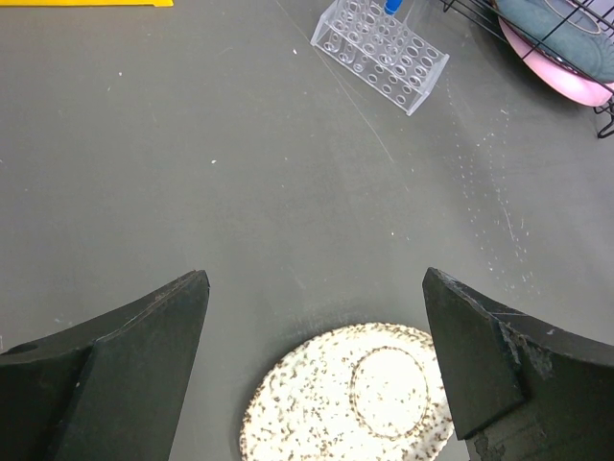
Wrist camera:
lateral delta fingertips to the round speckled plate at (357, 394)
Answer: 3.2 cm to the right
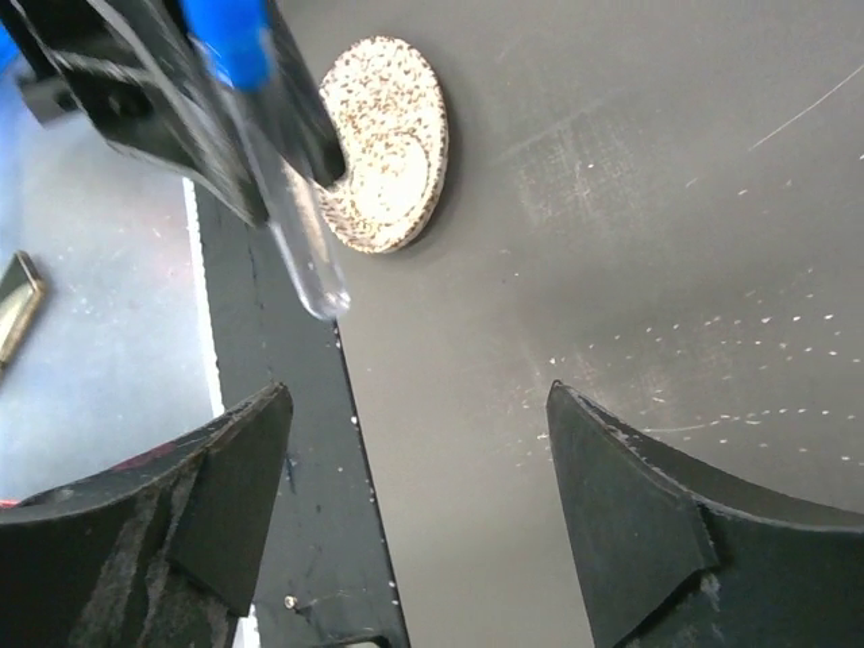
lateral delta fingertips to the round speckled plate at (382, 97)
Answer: 3.0 cm to the left
